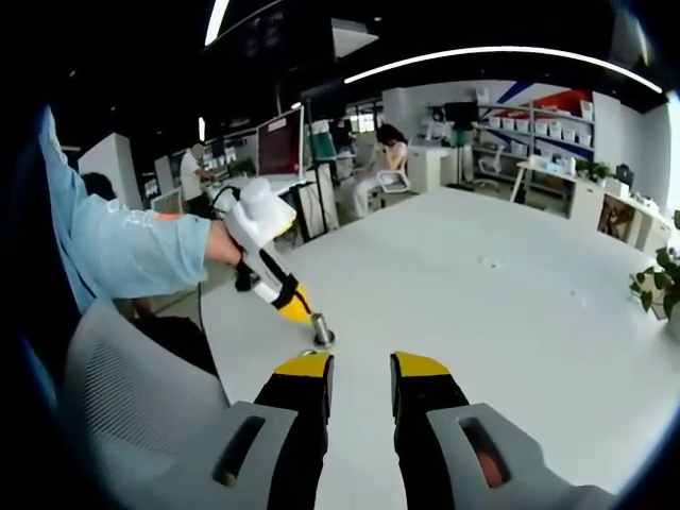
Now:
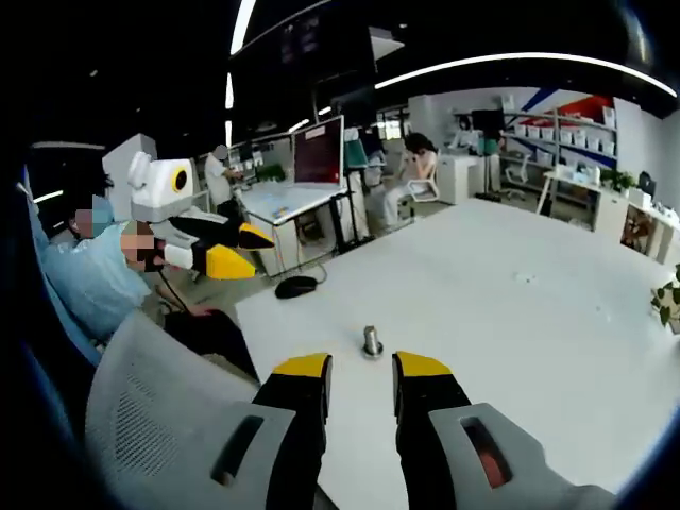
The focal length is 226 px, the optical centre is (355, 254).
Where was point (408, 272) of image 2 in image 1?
[367, 260]
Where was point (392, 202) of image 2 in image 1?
[362, 194]
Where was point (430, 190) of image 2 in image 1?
[400, 181]
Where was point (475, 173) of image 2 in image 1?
[448, 164]
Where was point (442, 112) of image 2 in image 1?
[415, 104]
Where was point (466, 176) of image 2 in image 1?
[439, 167]
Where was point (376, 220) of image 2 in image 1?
[346, 212]
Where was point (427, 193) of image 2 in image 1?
[397, 184]
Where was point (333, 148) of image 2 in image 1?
[292, 139]
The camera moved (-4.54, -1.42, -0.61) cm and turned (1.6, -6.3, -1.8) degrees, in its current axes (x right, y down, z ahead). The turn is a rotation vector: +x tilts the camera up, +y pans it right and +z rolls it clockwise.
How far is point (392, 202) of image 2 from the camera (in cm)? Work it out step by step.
Match in image 1: (362, 194)
Lens distortion: small
Corrected for the turn = (362, 194) rotated by (-1.6, 6.3, 1.8) degrees = (389, 201)
Parallax in x = 389 - 392 = -3 px, too small to triangulate
Depth ≈ 229.6 cm
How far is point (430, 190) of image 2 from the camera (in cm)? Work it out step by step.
Match in image 1: (400, 181)
Lens distortion: small
Corrected for the turn = (400, 181) rotated by (-1.6, 6.3, 1.8) degrees = (428, 188)
Parallax in x = 428 - 430 = -2 px, too small to triangulate
Depth ≈ 233.4 cm
